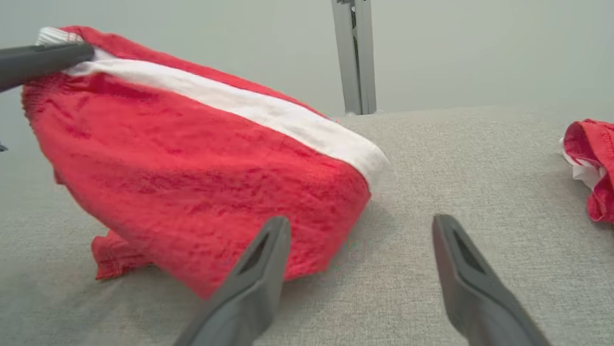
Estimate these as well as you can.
Prompt: Find the difference in distance from the camera, the spot at pixel <44, 14> versus the spot at pixel <522, 54>. Measure in m. Leave out the unit.
Response: 0.169

Prompt: Find the difference in distance from the camera, the spot at pixel <410, 246> versus the spot at pixel <37, 56>. Measure in m. Leave out the unit.
Response: 0.042

Prompt: Find the difference in distance from the camera, the spot at pixel <401, 211> versus the shorts @ <193, 155>. Measure in m. Leave out the unit.
Response: 0.074

Prompt: Find the difference in distance from the camera, the spot at pixel <54, 293> versus the spot at pixel <202, 256>. Measure in m. Leave out the unit.
Response: 0.082

